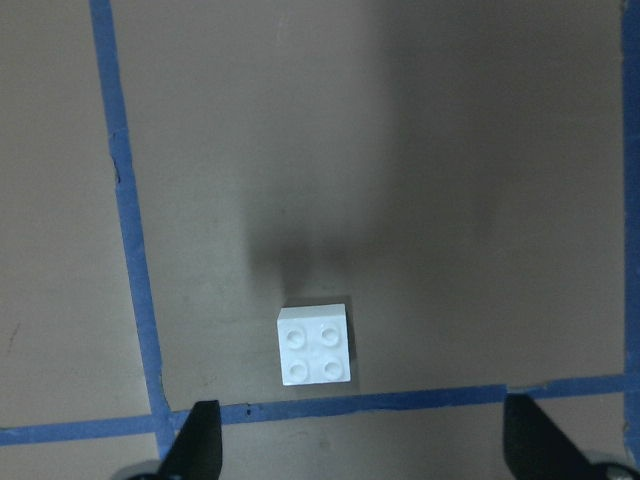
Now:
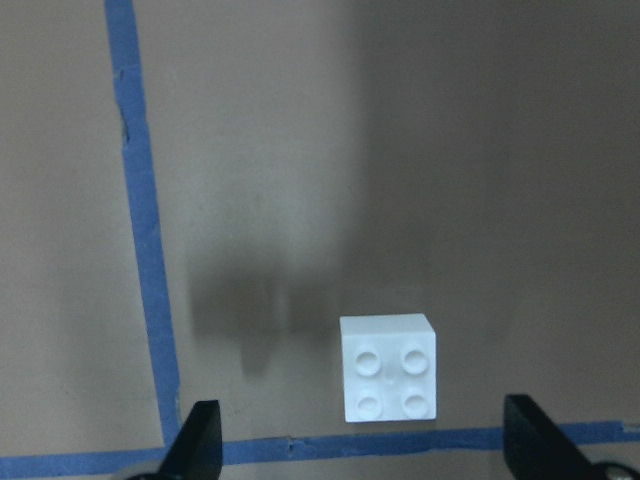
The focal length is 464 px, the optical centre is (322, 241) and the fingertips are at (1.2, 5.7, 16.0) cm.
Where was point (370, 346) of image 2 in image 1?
[297, 327]
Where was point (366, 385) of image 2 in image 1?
[296, 356]
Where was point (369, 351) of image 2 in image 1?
[296, 330]
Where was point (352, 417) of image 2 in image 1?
[287, 381]
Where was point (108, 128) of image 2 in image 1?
[105, 174]
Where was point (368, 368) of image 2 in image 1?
[296, 343]
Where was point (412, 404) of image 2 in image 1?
[330, 370]
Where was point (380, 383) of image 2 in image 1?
[306, 354]
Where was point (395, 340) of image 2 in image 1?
[316, 322]
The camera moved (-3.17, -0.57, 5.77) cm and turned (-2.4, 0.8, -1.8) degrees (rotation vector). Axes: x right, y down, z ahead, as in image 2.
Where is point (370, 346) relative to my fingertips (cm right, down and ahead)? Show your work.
Match in image 1: (297, 327)
Lens distortion: small
Corrected for the turn = (297, 327) rotated by (2.4, -0.8, 1.8) degrees = (288, 306)
Shift in x = 288 - 370 = -82 px
Pixels from centre = 288 - 322 = -34 px
Depth = (focal length * move right - pixels from centre * move ahead) / shift = (464 * (-3.17) - (-34) * 5.77) / (-82) = (-1470.88 - (-196.18)) / (-82) = -1274.7 / (-82) = 15.5 cm
Right of the camera = (x - centre x) * depth / focal length = (370 - 322) * 15.5 / 464 = 1.6 cm
Down from the camera = (y - centre y) * depth / focal length = (346 - 241) * 15.5 / 464 = 3.5 cm
Offset = (right, down, depth) - fingertips = (1.6, 3.5, 15.5) - (1.2, 5.7, 16.0) = (0.4, -2.2, -0.5) cm
Between the fingers? no
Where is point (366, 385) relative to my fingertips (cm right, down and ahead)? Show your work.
Match in image 1: (296, 356)
Lens distortion: small
Corrected for the turn = (296, 356) rotated by (2.4, -0.8, 1.8) degrees = (287, 335)
Shift in x = 287 - 366 = -79 px
Pixels from centre = 287 - 322 = -35 px
Depth = (focal length * move right - pixels from centre * move ahead) / shift = (464 * (-3.17) - (-35) * 5.77) / (-79) = (-1470.88 - (-201.95)) / (-79) = -1268.93 / (-79) = 16.1 cm
Right of the camera = (x - centre x) * depth / focal length = (366 - 322) * 16.1 / 464 = 1.5 cm
Down from the camera = (y - centre y) * depth / focal length = (385 - 241) * 16.1 / 464 = 5.0 cm
Offset = (right, down, depth) - fingertips = (1.5, 5.0, 16.1) - (1.2, 5.7, 16.0) = (0.3, -0.7, 0.1) cm
Between the fingers? yes
